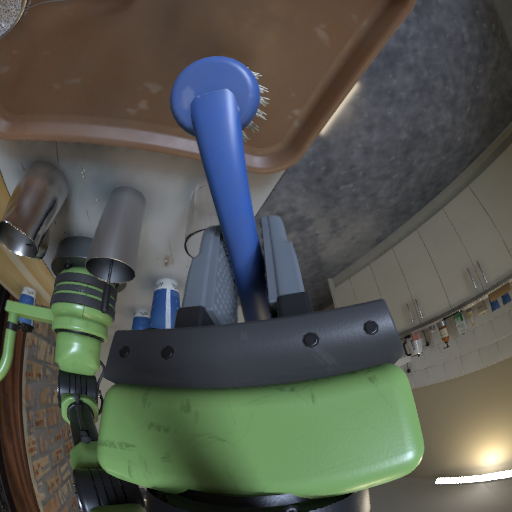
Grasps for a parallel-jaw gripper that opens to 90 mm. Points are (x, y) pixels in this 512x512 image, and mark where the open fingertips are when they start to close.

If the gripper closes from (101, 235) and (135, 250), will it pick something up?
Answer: No

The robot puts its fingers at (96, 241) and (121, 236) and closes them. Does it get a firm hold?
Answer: No

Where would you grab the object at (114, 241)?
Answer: [[85, 232], [148, 250]]

